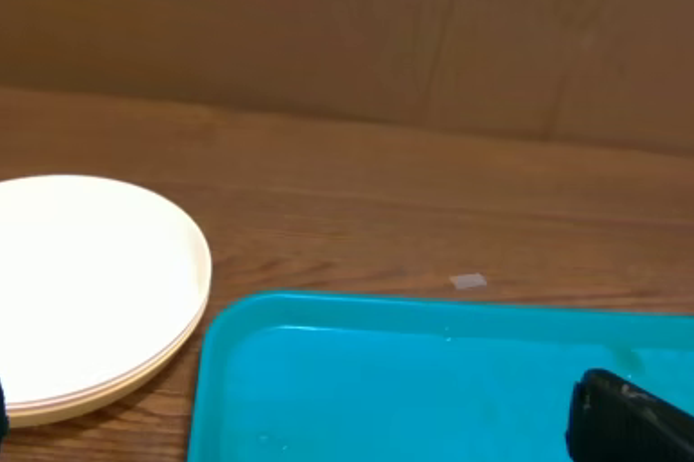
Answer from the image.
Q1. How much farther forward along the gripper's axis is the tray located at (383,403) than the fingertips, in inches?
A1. 6.0 inches

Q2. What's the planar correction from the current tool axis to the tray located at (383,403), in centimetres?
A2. right 4.9 centimetres and down 16.1 centimetres

